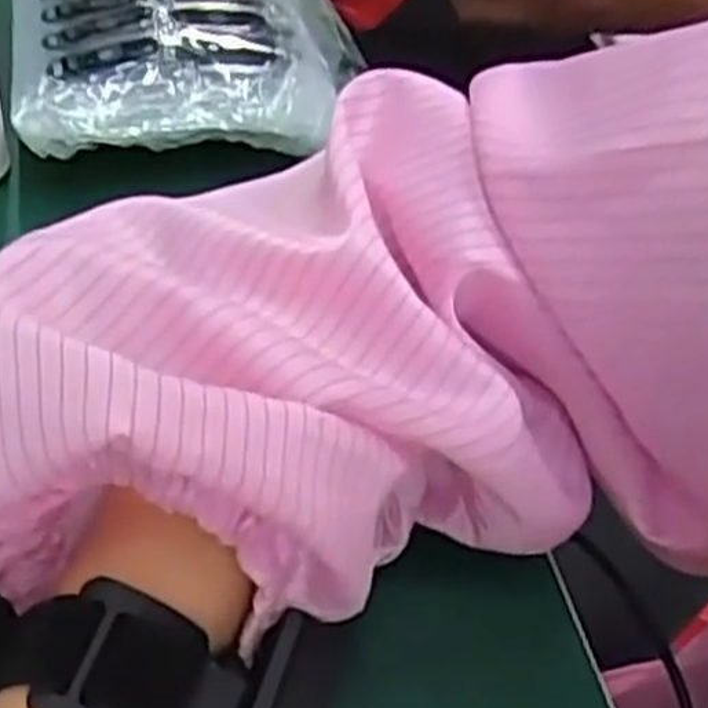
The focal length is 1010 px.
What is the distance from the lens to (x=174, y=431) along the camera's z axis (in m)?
0.209

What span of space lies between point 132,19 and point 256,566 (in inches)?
10.90

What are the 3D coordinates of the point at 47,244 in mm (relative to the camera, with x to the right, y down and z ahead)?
(-79, -28, 253)

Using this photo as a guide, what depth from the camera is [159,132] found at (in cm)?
40.5

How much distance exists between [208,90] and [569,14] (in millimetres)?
222

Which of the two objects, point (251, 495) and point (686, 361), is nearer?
point (251, 495)

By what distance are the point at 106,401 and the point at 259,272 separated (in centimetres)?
8.8

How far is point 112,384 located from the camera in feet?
0.695

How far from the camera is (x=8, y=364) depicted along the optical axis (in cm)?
21.8

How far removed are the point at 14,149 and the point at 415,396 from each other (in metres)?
0.220

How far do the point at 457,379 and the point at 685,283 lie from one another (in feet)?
0.202

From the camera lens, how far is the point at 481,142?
292 millimetres

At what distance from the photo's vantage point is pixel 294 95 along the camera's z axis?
0.430 meters

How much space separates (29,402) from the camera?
0.215m

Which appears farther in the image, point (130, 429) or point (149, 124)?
point (149, 124)

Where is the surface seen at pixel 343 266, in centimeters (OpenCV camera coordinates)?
(-0.4, -2.4, 27.9)

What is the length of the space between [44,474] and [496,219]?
14.2cm

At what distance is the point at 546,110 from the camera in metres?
0.292

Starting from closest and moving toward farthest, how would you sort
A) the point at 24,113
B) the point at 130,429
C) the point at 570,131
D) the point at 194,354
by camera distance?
the point at 130,429 < the point at 194,354 < the point at 570,131 < the point at 24,113

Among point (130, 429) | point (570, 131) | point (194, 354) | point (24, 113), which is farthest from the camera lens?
point (24, 113)

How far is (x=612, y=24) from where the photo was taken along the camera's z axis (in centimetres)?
54.8

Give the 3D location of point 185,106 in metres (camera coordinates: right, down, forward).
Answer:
(-0.070, -0.101, 0.411)

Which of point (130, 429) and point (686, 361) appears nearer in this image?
point (130, 429)
